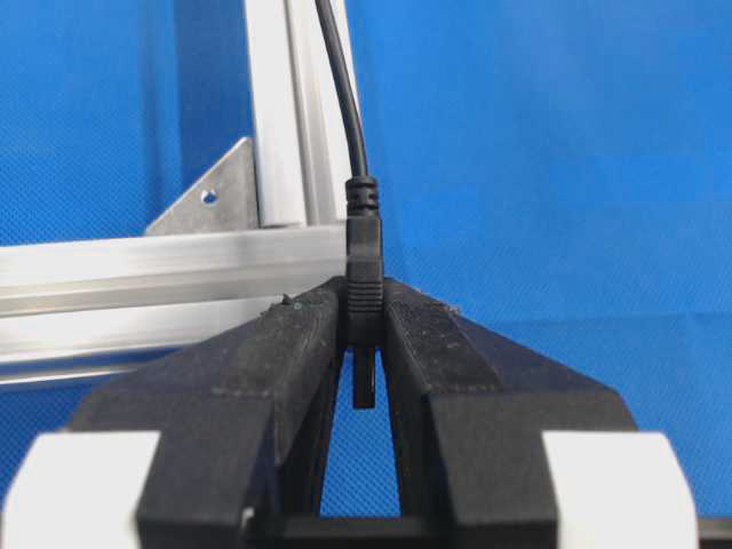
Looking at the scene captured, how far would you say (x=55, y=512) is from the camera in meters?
0.062

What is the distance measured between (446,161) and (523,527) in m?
0.184

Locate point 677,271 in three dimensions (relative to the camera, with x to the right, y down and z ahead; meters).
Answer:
(0.103, 0.001, 0.230)

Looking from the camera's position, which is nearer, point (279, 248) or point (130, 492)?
point (130, 492)

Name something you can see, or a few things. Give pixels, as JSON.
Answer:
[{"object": "wire", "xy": [343, 102]}]

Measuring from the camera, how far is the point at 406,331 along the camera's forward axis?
0.356ft

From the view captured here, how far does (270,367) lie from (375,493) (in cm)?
11.7

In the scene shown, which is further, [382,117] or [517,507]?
[382,117]

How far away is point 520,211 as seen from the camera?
23.2 centimetres

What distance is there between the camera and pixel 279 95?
20.5cm

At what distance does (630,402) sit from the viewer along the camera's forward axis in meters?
0.212

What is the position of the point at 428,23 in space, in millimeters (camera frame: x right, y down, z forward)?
(27, -87, 256)

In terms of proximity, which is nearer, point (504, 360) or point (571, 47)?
point (504, 360)

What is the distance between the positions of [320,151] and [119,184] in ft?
0.211

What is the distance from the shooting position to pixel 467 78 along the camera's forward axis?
249mm

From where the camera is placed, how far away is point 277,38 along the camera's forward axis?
21.2 centimetres

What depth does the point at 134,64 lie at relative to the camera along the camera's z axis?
9.19 inches
